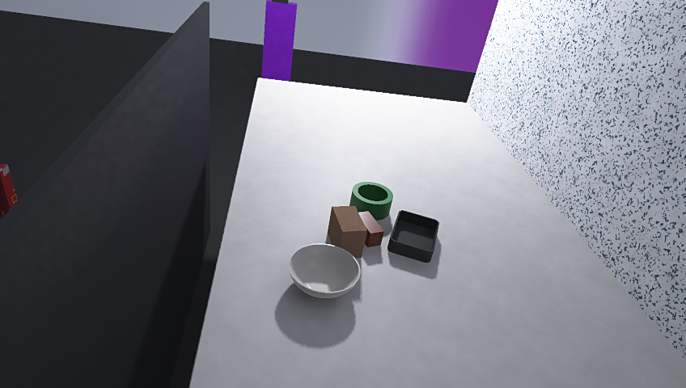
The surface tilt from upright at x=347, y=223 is 90°.
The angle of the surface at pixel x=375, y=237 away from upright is 1°.
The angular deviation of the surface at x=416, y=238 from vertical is 90°.
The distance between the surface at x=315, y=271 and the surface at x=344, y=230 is 9.9 cm.
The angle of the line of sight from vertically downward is 58°.
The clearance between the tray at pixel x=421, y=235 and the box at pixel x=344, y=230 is 7.0 cm.
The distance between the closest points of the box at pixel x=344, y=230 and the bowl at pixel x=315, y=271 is 1.5 cm.
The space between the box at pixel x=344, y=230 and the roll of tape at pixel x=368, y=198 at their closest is 6.9 cm.
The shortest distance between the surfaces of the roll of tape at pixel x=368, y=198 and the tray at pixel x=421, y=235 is 2.7 cm.
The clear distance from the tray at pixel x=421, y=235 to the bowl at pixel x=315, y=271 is 12.6 cm.
